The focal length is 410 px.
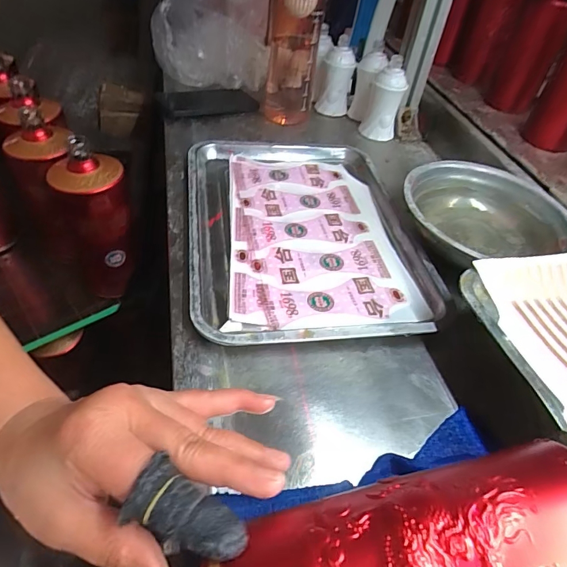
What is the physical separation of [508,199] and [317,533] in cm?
51.1

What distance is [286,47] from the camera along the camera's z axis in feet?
2.204

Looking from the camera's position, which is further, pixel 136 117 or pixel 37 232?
pixel 136 117

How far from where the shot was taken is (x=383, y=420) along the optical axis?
1.099ft

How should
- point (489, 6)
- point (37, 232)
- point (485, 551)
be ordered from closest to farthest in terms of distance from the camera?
1. point (485, 551)
2. point (37, 232)
3. point (489, 6)

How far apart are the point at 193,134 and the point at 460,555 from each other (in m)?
0.613

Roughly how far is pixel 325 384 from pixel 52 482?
0.218 meters

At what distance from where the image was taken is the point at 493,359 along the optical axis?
1.216ft

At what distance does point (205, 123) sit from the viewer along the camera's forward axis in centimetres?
65.9

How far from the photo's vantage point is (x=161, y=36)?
0.732 metres

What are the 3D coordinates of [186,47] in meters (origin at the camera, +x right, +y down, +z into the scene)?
(-0.177, -0.428, 0.740)

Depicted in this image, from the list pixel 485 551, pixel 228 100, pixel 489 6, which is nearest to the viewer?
pixel 485 551

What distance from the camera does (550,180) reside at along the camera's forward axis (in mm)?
593

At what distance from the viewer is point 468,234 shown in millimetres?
511

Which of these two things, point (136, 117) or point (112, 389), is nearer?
point (112, 389)

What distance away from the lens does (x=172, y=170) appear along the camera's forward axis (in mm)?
546

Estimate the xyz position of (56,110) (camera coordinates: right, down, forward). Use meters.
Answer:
(-0.325, -0.248, 0.584)

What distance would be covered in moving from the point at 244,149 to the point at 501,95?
1.975 feet

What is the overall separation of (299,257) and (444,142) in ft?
1.412

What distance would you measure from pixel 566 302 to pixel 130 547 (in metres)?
0.387

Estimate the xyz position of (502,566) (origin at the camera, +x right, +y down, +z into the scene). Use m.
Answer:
(0.082, 0.106, 0.154)

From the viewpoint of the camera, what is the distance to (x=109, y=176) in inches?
18.06

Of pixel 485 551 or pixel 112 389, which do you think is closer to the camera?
pixel 485 551
